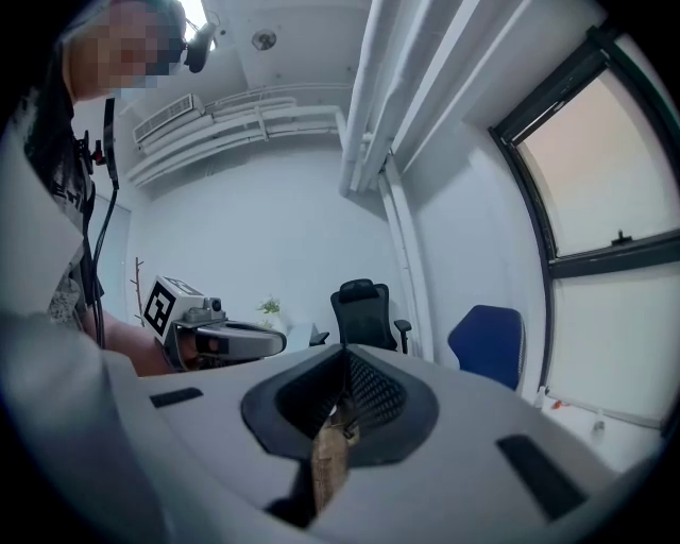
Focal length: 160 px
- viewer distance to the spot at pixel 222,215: 1.48 m
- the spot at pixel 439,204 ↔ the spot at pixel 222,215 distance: 2.06 m
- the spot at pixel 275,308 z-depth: 1.16 m
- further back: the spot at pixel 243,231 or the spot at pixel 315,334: the spot at pixel 243,231
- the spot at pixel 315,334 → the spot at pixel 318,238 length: 0.89 m
